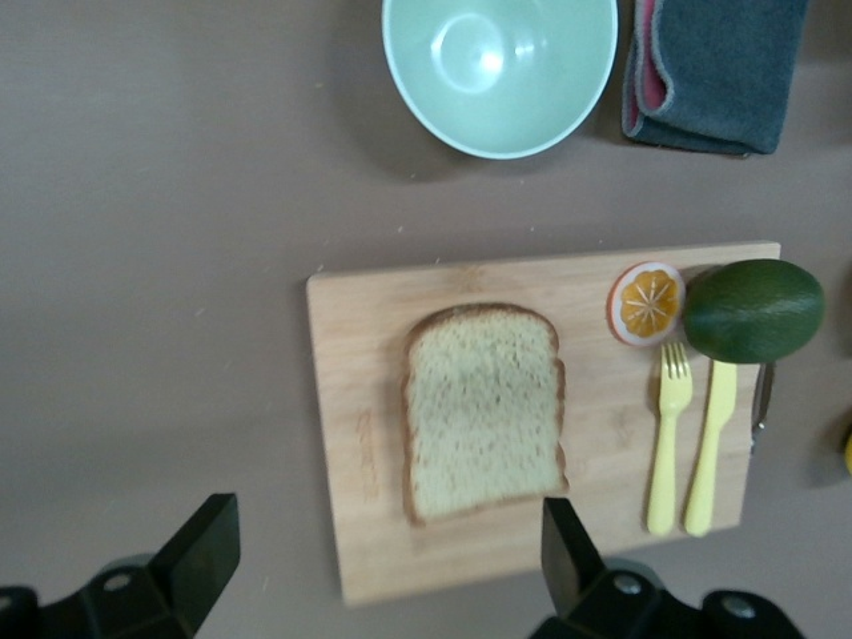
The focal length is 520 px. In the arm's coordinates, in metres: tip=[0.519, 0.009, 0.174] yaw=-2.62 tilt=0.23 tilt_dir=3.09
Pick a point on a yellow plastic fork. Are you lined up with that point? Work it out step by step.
Yellow plastic fork: pixel (667, 439)
Where the gripper would land: (357, 355)
Gap right in the picture ≈ 0.225 m
Gap up in the picture ≈ -0.082 m
Picture right, in the arm's axes = (cos(yaw), sin(yaw)) = (cos(-2.62), sin(-2.62)) = (-0.867, -0.498)
Picture up, in the arm's axes = (-sin(yaw), cos(yaw)) = (0.498, -0.867)
Move = gap right × picture right + gap up × picture up = 0.225 × (-0.867, -0.498) + (-0.082) × (0.498, -0.867) = (-0.236, -0.041) m
New position = tip + move = (0.519, 0.009) + (-0.236, -0.041) = (0.283, -0.032) m
Length of the move = √((-0.236)² + (-0.041)²) = 0.240 m
Lined up (within 0.02 m)? 0.240 ≥ 0.02, so no
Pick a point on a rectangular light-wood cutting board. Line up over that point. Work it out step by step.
Rectangular light-wood cutting board: pixel (360, 467)
Where the gripper would land: (357, 355)
Gap right in the picture ≈ -0.001 m
Gap up in the picture ≈ -0.079 m
Picture right, in the arm's axes = (cos(yaw), sin(yaw)) = (cos(-2.62), sin(-2.62)) = (-0.867, -0.498)
Picture up, in the arm's axes = (-sin(yaw), cos(yaw)) = (0.498, -0.867)
Move = gap right × picture right + gap up × picture up = -0.001 × (-0.867, -0.498) + (-0.079) × (0.498, -0.867) = (-0.038, 0.069) m
New position = tip + move = (0.519, 0.009) + (-0.038, 0.069) = (0.481, 0.078) m
Length of the move = √((-0.038)² + 0.069²) = 0.079 m
Lined up before moving (within 0.02 m)? 0.079 ≥ 0.02, so no
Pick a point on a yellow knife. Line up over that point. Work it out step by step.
Yellow knife: pixel (711, 445)
Where the gripper would land: (357, 355)
Gap right in the picture ≈ 0.263 m
Gap up in the picture ≈ -0.091 m
Picture right, in the arm's axes = (cos(yaw), sin(yaw)) = (cos(-2.62), sin(-2.62)) = (-0.867, -0.498)
Picture up, in the arm's axes = (-sin(yaw), cos(yaw)) = (0.498, -0.867)
Move = gap right × picture right + gap up × picture up = 0.263 × (-0.867, -0.498) + (-0.091) × (0.498, -0.867) = (-0.273, -0.052) m
New position = tip + move = (0.519, 0.009) + (-0.273, -0.052) = (0.246, -0.043) m
Length of the move = √((-0.273)² + (-0.052)²) = 0.278 m
Lined up before moving (within 0.02 m)? 0.278 ≥ 0.02, so no
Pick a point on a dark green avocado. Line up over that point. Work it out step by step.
Dark green avocado: pixel (751, 310)
Where the gripper would land: (357, 355)
Gap right in the picture ≈ 0.232 m
Gap up in the picture ≈ 0.027 m
Picture right, in the arm's axes = (cos(yaw), sin(yaw)) = (cos(-2.62), sin(-2.62)) = (-0.867, -0.498)
Picture up, in the arm's axes = (-sin(yaw), cos(yaw)) = (0.498, -0.867)
Move = gap right × picture right + gap up × picture up = 0.232 × (-0.867, -0.498) + 0.027 × (0.498, -0.867) = (-0.188, -0.139) m
New position = tip + move = (0.519, 0.009) + (-0.188, -0.139) = (0.331, -0.130) m
Length of the move = √((-0.188)² + (-0.139)²) = 0.234 m
Lined up before moving (within 0.02 m)? 0.234 ≥ 0.02, so no
